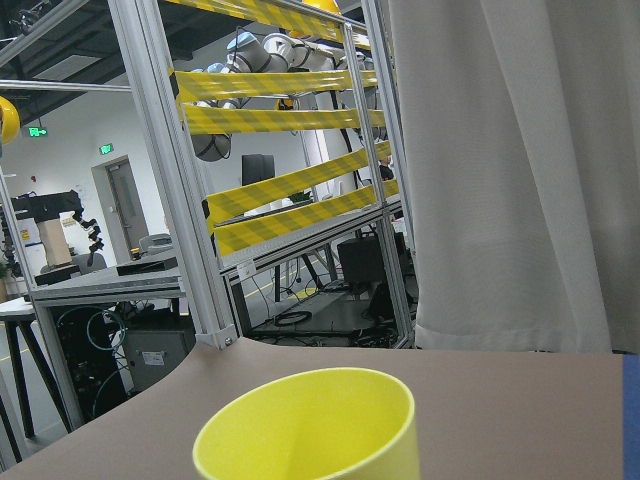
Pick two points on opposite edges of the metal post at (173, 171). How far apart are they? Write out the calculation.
Physical span ~ 4.0 cm
Opposite edges: (155, 176), (192, 167)
Span in the image = sqrt((192 - 155)**2 + (176 - 167)**2) = 38 px
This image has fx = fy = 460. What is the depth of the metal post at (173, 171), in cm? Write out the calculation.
Distance = focal length * physical span / span in the image = 460 * 4.0 / 38 = 48.4 cm
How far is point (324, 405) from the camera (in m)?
0.20
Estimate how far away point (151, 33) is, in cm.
48.9
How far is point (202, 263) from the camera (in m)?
0.51
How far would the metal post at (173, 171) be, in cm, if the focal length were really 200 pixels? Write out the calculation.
Distance = focal length * physical span / span in the image = 200 * 4.0 / 38 = 21.1 cm
